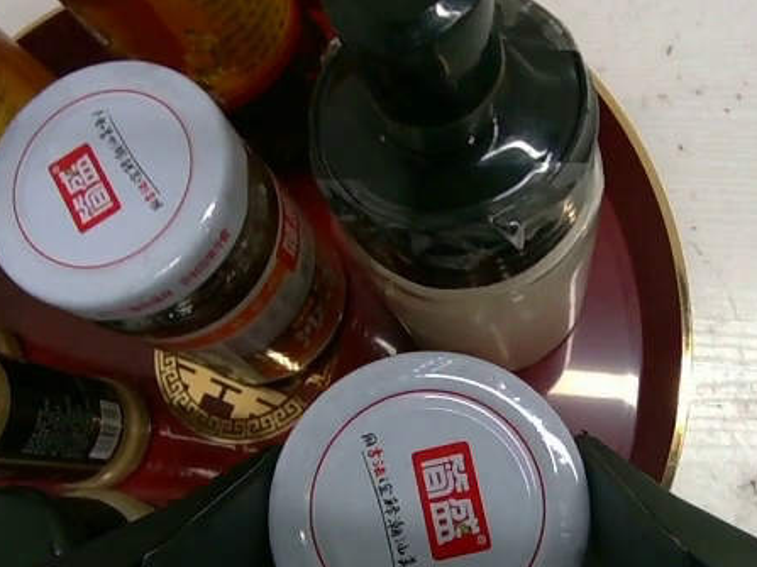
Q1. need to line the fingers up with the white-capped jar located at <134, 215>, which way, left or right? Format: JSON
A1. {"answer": "left"}

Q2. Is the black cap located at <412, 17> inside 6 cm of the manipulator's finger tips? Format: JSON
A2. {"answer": false}

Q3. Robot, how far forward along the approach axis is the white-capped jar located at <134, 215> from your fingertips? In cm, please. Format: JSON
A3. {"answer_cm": 4.1}

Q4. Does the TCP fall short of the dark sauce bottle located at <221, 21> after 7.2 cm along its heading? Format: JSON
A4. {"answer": true}

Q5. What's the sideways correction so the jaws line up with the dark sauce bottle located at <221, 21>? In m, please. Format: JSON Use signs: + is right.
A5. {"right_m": -0.059}

